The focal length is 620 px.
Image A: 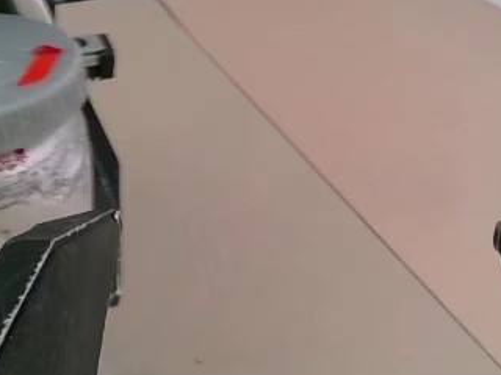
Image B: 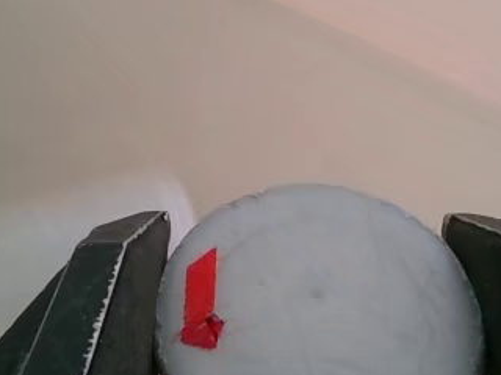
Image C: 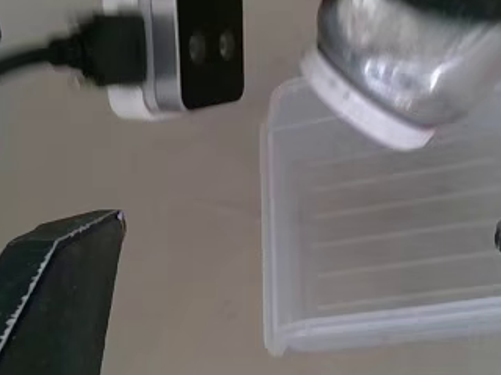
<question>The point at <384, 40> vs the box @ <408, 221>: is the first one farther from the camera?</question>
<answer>Nope</answer>
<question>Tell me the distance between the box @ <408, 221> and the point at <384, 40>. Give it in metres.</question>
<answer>0.110 m</answer>
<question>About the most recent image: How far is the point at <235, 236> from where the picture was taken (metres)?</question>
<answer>0.265 m</answer>
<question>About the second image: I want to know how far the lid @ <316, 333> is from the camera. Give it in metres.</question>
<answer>0.083 m</answer>
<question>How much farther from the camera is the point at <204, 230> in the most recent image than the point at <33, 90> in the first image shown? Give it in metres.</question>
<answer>0.156 m</answer>
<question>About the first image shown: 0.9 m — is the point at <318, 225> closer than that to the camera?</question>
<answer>Yep</answer>
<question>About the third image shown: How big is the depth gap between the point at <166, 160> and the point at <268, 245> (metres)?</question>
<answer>0.046 m</answer>
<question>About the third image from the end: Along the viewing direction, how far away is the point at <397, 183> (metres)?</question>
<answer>0.441 m</answer>
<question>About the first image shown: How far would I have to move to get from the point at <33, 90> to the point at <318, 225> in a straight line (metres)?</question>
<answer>0.301 m</answer>
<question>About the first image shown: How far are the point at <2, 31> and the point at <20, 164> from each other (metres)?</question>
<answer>0.038 m</answer>
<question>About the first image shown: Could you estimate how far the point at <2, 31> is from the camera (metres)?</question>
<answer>0.138 m</answer>
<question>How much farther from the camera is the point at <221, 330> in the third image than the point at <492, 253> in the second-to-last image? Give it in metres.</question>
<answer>0.162 m</answer>
